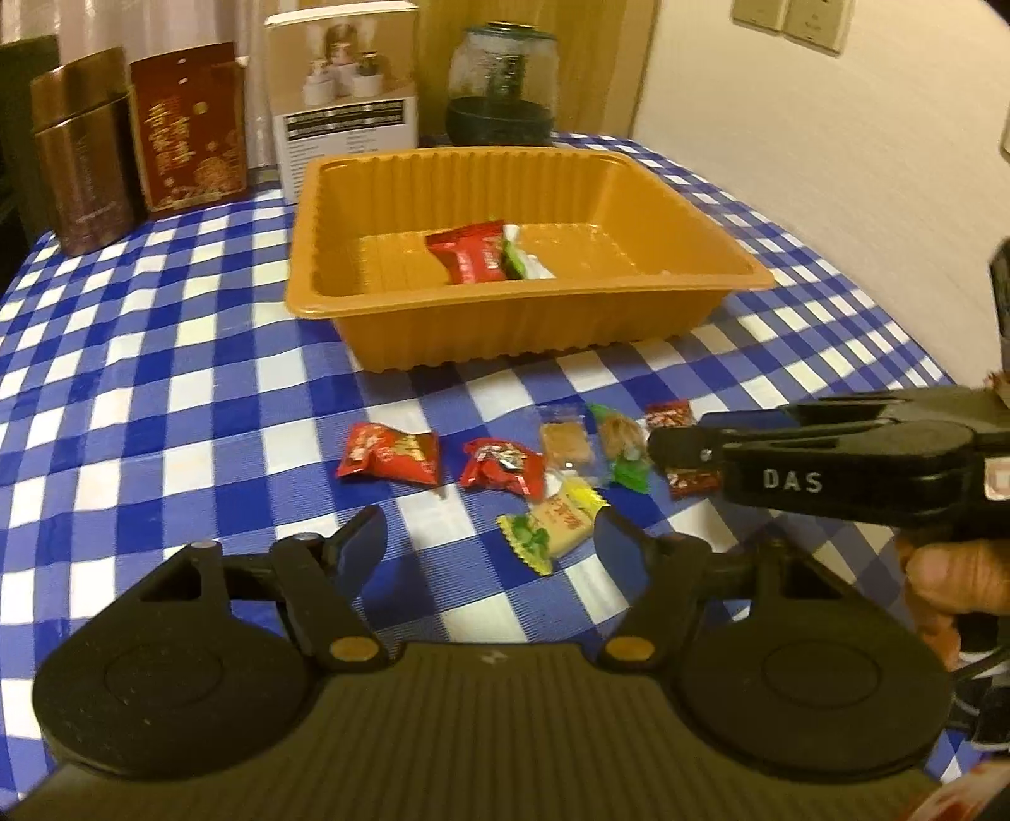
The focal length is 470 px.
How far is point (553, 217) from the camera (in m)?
0.390
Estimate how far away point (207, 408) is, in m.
0.220
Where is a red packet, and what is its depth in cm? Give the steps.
Location: (380, 451)
Edges: (388, 478), (392, 429)
Size in pixels = √((392 − 388)² + (478 − 429)²) = 49 px
Real size ≈ 2.2 cm
Depth = focal length × real size / size in pixels = 470 × 2.2 / 49 = 21.1 cm
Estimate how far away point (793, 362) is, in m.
0.298
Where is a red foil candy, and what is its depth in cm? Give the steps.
Location: (506, 466)
Edges: (468, 461), (544, 476)
Size in pixels = √((544 − 468)² + (476 − 461)²) = 77 px
Real size ≈ 3.4 cm
Depth = focal length × real size / size in pixels = 470 × 3.4 / 77 = 20.8 cm
